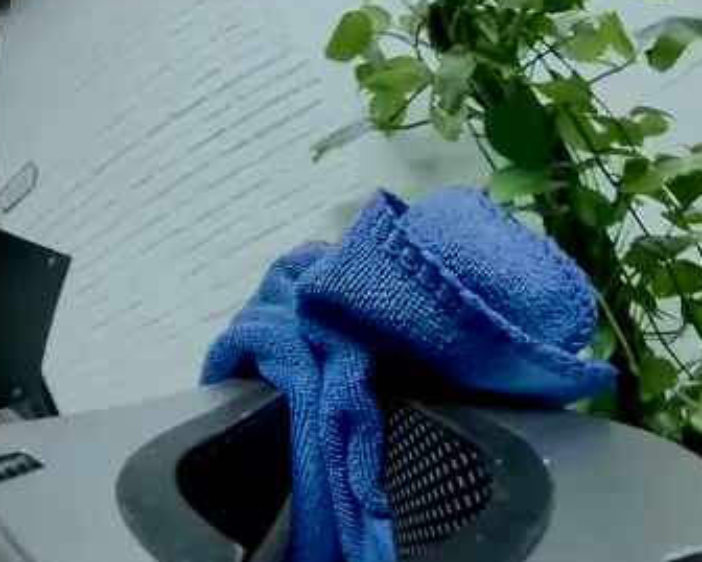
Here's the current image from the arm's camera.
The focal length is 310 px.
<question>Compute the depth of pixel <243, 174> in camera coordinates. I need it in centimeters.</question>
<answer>~81.3 cm</answer>
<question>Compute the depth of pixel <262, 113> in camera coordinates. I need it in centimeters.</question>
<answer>~79.0 cm</answer>
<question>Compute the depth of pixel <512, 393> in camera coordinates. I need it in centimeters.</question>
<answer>~7.9 cm</answer>
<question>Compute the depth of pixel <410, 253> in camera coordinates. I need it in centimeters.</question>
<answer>~7.9 cm</answer>
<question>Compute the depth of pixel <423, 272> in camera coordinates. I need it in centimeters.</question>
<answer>~7.8 cm</answer>
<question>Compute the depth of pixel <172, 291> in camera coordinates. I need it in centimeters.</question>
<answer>~86.6 cm</answer>
